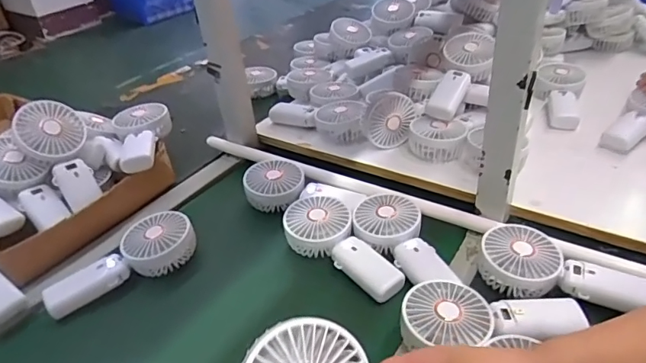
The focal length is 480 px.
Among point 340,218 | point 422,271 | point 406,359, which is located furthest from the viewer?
point 340,218

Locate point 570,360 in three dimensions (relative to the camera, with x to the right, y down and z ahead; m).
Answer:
(0.175, 0.126, 0.328)

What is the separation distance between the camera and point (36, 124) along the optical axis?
2.228 feet

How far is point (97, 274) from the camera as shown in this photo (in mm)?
592

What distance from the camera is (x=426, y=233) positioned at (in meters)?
0.624

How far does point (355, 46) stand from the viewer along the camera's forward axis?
38.76 inches

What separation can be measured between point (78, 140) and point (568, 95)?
0.765 m

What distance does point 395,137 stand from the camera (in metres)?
0.738

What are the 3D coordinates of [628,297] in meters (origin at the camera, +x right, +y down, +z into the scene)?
(0.314, 0.120, 0.478)

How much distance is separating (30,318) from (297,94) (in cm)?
53.7

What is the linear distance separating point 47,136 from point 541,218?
67.0cm

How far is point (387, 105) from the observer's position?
28.36 inches

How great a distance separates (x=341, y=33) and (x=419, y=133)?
1.239 feet

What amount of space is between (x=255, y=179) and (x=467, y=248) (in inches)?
12.19

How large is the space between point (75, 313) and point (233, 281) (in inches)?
7.23

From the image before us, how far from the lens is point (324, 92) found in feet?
2.820

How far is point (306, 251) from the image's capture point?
617 millimetres

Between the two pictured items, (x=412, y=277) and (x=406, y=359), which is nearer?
(x=406, y=359)

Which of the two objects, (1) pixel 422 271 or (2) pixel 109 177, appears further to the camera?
(2) pixel 109 177

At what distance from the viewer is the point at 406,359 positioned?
0.352 meters

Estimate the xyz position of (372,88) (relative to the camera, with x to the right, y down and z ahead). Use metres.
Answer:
(0.090, -0.167, 0.862)

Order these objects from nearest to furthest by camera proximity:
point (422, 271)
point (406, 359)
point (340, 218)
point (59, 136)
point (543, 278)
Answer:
point (406, 359)
point (543, 278)
point (422, 271)
point (340, 218)
point (59, 136)

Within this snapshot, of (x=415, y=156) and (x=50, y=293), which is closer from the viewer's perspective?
(x=50, y=293)
